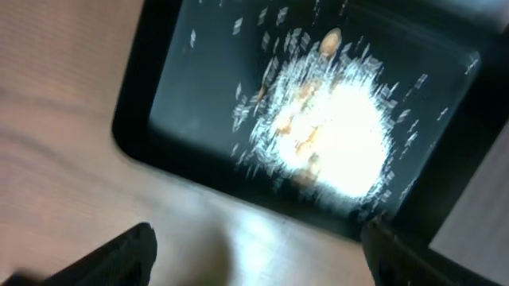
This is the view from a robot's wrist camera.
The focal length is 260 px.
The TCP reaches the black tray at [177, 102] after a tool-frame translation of 7.0 centimeters left, 0.4 centimeters up and 15.2 centimeters forward.
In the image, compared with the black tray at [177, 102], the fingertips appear lower.
